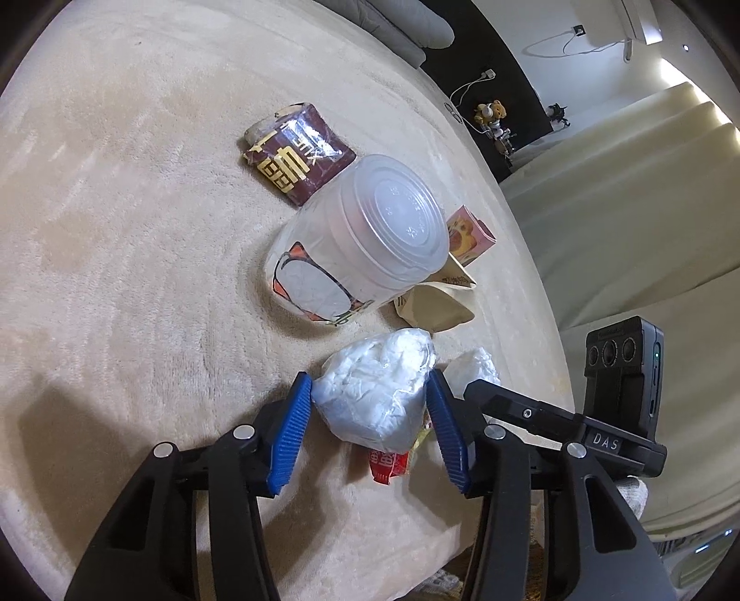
Query: If the arm reached for the image centre instead of the teddy bear @ (489, 115), which way would it need to shift to reach the teddy bear @ (489, 115), right or left?
Result: right
Query: If a curtain were drawn across the photo starting from the right edge, would the teddy bear @ (489, 115) be hidden before the centre is?
Result: yes
